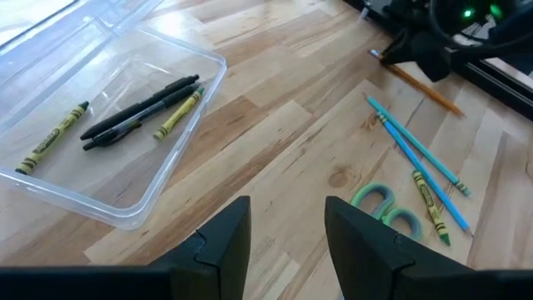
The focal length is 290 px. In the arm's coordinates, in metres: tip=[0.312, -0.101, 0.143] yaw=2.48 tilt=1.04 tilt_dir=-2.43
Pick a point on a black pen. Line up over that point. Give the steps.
Black pen: at (118, 132)
Spot straight below the gripper: (220, 296)
Error right in the picture ≈ -0.111 m
Error up in the picture ≈ 0.135 m
Picture right, in the arm's axes = (cos(yaw), sin(yaw)) = (cos(2.48), sin(2.48)) = (-0.789, 0.614)
Picture up, in the arm's axes = (-sin(yaw), cos(yaw)) = (-0.614, -0.789)
Move = error right · picture right + error up · picture up = -0.111 · (-0.789, 0.614) + 0.135 · (-0.614, -0.789) = (0.005, -0.175) m
New position = tip + move = (0.312, -0.101) + (0.005, -0.175) = (0.317, -0.276) m
Length of the move = √(0.005² + (-0.175)²) = 0.175 m
Lined up to begin with (within 0.02 m)? 0.175 ≥ 0.02, so no
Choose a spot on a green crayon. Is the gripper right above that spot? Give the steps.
Green crayon: at (30, 162)
Spot straight below the gripper: (220, 296)
Error right in the picture ≈ -0.169 m
Error up in the picture ≈ 0.093 m
Picture right, in the arm's axes = (cos(yaw), sin(yaw)) = (cos(2.48), sin(2.48)) = (-0.789, 0.614)
Picture up, in the arm's axes = (-sin(yaw), cos(yaw)) = (-0.614, -0.789)
Move = error right · picture right + error up · picture up = -0.169 · (-0.789, 0.614) + 0.093 · (-0.614, -0.789) = (0.076, -0.177) m
New position = tip + move = (0.312, -0.101) + (0.076, -0.177) = (0.388, -0.278) m
Length of the move = √(0.076² + (-0.177)²) = 0.193 m
Lined up (within 0.02 m)? 0.193 ≥ 0.02, so no
